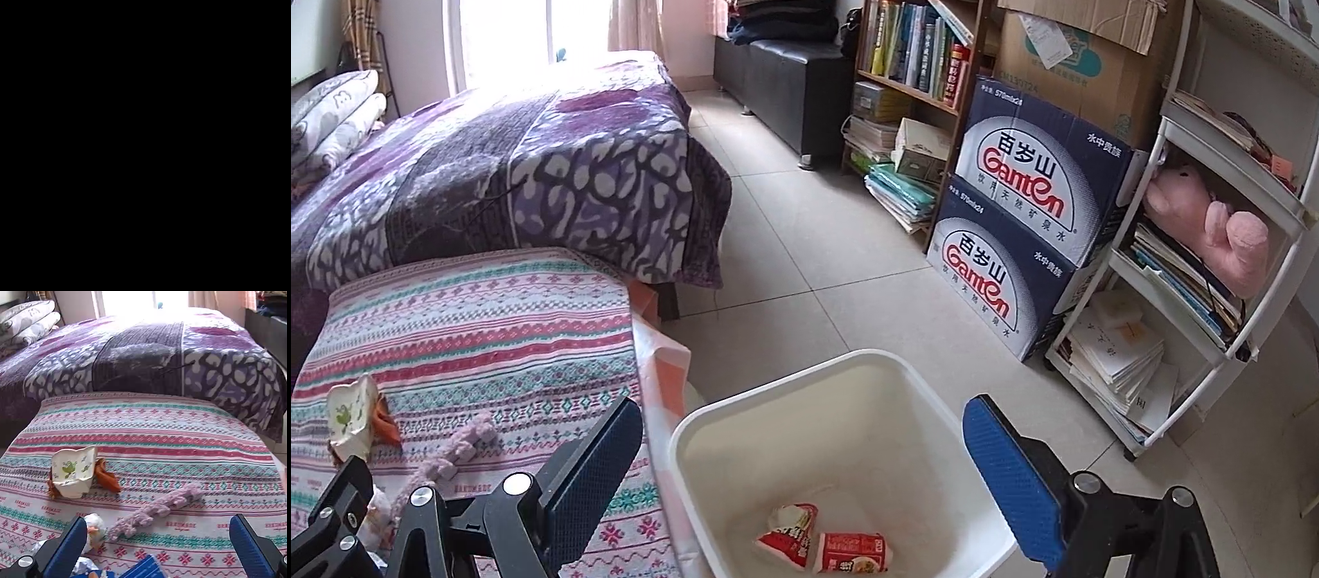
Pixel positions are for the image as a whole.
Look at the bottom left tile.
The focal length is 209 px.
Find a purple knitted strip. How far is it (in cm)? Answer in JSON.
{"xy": [159, 507], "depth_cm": 28.7}
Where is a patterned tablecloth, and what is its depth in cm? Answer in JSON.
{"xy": [196, 456], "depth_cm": 35.8}
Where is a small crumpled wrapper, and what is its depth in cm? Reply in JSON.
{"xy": [94, 531], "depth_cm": 25.3}
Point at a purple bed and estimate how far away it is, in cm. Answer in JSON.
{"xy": [162, 351], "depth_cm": 52.3}
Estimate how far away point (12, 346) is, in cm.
115.0
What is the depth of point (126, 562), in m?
0.247
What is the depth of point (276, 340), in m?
1.200
